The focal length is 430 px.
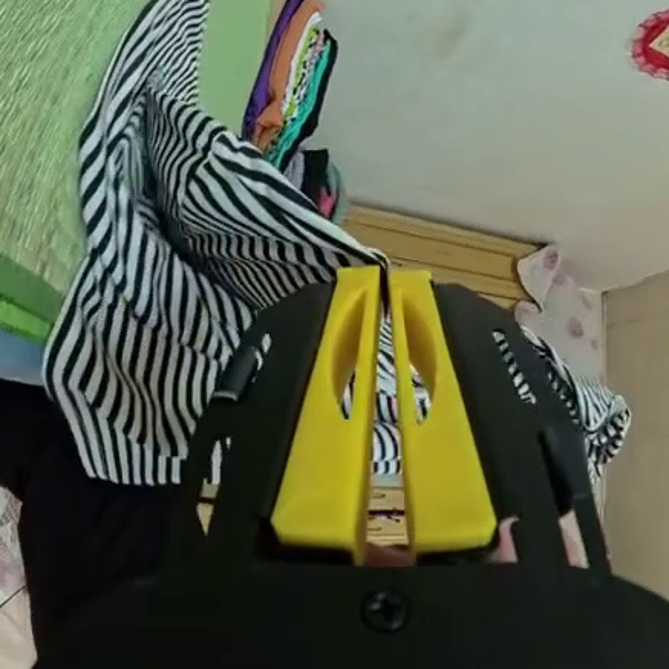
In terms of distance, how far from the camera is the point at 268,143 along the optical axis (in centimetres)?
121.3

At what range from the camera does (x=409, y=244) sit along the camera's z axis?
2.658 meters

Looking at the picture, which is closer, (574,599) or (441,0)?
(574,599)

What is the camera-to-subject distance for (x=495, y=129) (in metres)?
1.738

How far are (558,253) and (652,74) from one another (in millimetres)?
1664

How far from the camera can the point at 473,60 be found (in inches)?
53.71

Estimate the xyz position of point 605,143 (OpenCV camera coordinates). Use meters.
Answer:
(1.268, -0.885, 1.628)

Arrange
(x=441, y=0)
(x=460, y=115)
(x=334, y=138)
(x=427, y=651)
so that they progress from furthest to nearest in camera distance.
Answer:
(x=334, y=138) > (x=460, y=115) > (x=441, y=0) > (x=427, y=651)

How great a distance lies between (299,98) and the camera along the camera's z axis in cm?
114.7

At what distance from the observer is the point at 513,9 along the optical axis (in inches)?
42.83

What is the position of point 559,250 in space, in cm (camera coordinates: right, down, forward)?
(159.3, -57.8, 273.8)

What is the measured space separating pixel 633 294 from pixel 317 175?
9.604 feet

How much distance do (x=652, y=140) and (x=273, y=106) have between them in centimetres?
173.5

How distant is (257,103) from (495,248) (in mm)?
2066

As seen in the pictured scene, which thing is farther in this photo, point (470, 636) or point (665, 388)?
point (665, 388)

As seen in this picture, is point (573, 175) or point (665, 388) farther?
point (665, 388)

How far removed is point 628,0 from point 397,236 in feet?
6.229

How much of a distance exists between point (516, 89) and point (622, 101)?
473 mm

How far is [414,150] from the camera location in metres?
2.024

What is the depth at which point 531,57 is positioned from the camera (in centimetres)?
127.3

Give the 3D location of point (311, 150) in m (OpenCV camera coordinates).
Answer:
(-0.129, -0.908, 2.019)

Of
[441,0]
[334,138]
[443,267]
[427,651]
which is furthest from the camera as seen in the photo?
[443,267]

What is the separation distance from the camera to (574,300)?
8.936 feet
